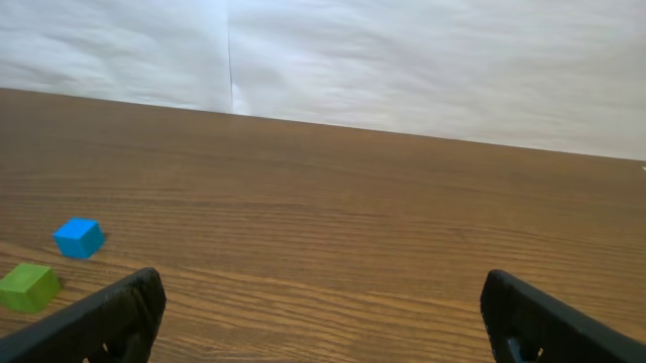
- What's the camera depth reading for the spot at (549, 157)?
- 60 cm
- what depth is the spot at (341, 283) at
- 31 cm
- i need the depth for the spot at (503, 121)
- 60 cm
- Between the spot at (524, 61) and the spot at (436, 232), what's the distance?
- 36 cm
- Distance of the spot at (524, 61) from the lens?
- 54 cm
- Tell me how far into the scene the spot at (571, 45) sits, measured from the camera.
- 52 cm
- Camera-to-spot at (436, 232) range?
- 39 cm
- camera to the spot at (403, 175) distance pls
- 50 cm
